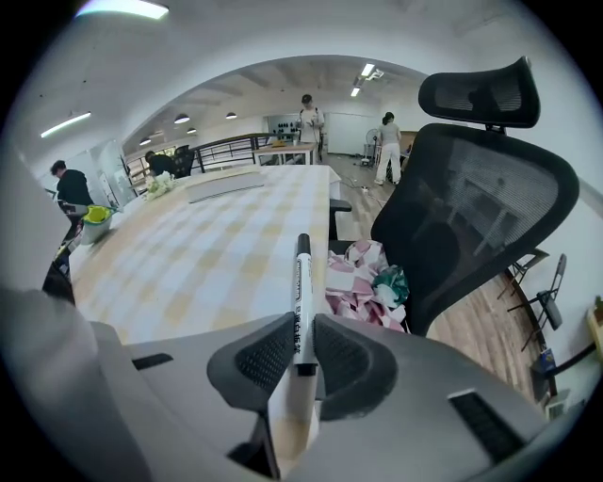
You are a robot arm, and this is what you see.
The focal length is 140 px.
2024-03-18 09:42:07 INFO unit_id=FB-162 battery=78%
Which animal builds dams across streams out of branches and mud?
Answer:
The beaver
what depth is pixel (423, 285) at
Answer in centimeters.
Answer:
31.7 cm
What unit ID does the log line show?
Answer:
FB-162
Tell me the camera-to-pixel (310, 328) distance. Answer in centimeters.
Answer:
10.6 cm
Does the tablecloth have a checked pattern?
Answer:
Yes, it has a checked pattern.
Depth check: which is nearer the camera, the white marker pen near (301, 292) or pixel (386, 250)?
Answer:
The white marker pen near (301, 292)
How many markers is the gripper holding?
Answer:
Just one
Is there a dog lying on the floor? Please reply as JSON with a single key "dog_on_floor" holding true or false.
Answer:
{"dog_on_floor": false}
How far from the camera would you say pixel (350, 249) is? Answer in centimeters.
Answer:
57.4 cm
